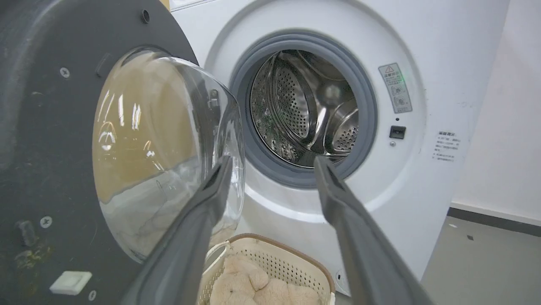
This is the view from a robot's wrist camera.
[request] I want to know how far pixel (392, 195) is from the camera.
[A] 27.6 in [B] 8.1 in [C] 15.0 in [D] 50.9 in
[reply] C
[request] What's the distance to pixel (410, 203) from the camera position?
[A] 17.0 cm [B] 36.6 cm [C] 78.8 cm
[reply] B
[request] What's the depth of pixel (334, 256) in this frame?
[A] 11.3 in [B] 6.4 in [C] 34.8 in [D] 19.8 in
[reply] D
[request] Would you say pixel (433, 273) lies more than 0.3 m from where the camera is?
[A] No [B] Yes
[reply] B
